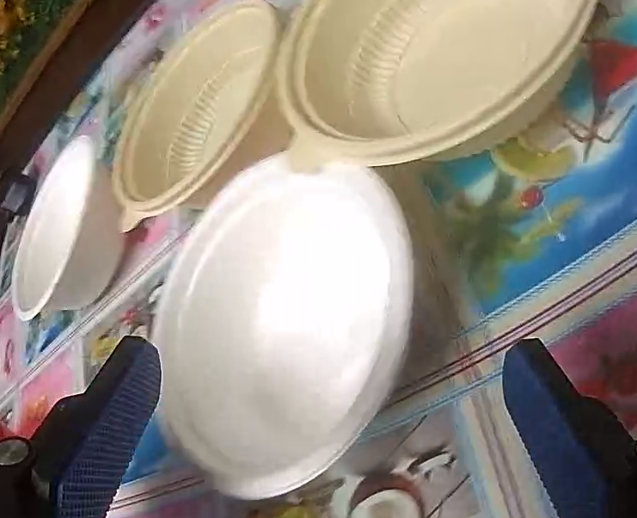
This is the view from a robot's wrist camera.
**Question:** Which one is deeper in the image, the point at [137, 496] or the point at [533, 105]?
**Answer:** point at [137, 496]

**Question:** Which is the more distant of the point at [77, 237] and the point at [280, 398]?
**Answer:** point at [77, 237]

**Question:** Measure the point at [343, 184] to the point at [280, 398], straight line. Measure in inches. Just the number.
**Answer:** 3.6

**Question:** At what distance from the camera does the point at [522, 157] appear? Measure in inches. Just the number.
**Answer:** 7.4

**Question:** Let me know the depth of the point at [343, 184]. Measure in inches. Just the number.
**Answer:** 7.3

**Question:** Estimate how far from the lens the point at [300, 423] is. Measure in inches. Just the number.
**Answer:** 8.0

**Question:** Measure how far the point at [533, 105] and the point at [77, 237] are from each other. Measure in inches. Just the number.
**Answer:** 11.0

